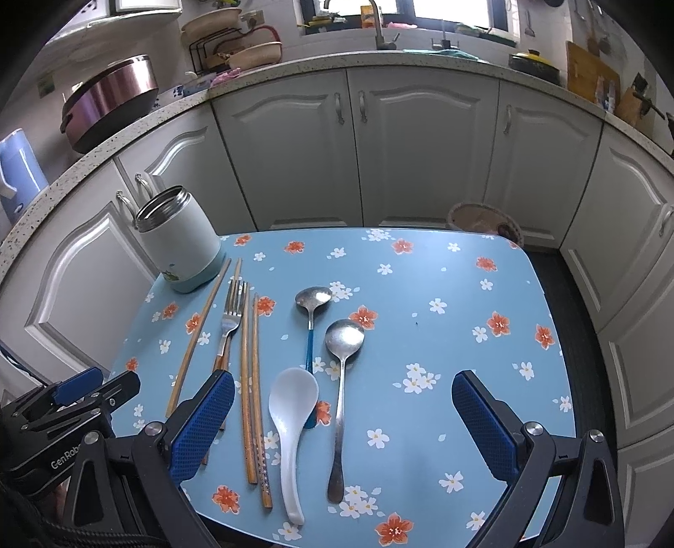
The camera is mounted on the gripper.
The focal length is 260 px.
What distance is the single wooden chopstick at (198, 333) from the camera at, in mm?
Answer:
The single wooden chopstick at (198, 333) sits about 262 mm away.
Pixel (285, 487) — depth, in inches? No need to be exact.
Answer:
6 in from the camera.
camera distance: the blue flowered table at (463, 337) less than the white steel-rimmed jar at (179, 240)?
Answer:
yes
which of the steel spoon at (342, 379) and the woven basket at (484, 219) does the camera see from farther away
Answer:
I think the woven basket.
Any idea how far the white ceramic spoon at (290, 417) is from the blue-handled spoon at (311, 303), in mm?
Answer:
That's roughly 113 mm.
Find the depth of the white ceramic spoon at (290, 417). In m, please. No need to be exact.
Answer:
Approximately 0.20 m.
